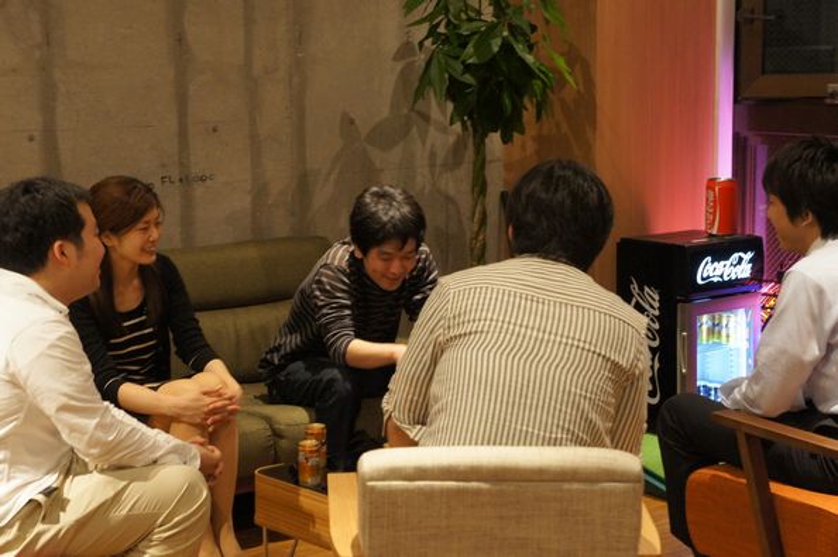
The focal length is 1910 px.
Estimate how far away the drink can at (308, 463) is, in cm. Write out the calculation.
Edges: (310, 438), (311, 488)
Actual size ≈ 12.0 cm
Apparent size = √((311 - 310)² + (488 - 438)²) = 50 px
Distance = focal length · actual size / apparent size = 1910 · 12.0 / 50 = 458.4 cm
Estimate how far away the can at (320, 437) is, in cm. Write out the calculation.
Edges: (324, 425), (325, 466)
Actual size ≈ 10.5 cm
Apparent size = √((325 - 324)² + (466 - 425)²) = 41 px
Distance = focal length · actual size / apparent size = 1910 · 10.5 / 41 = 489.1 cm
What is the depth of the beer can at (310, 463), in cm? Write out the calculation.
Edges: (309, 438), (311, 488)
Actual size ≈ 11.9 cm
Apparent size = √((311 - 309)² + (488 - 438)²) = 50 px
Distance = focal length · actual size / apparent size = 1910 · 11.9 / 50 = 454.6 cm
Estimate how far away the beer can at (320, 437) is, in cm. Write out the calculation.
Edges: (324, 425), (325, 467)
Actual size ≈ 10.7 cm
Apparent size = √((325 - 324)² + (467 - 425)²) = 42 px
Distance = focal length · actual size / apparent size = 1910 · 10.7 / 42 = 486.6 cm
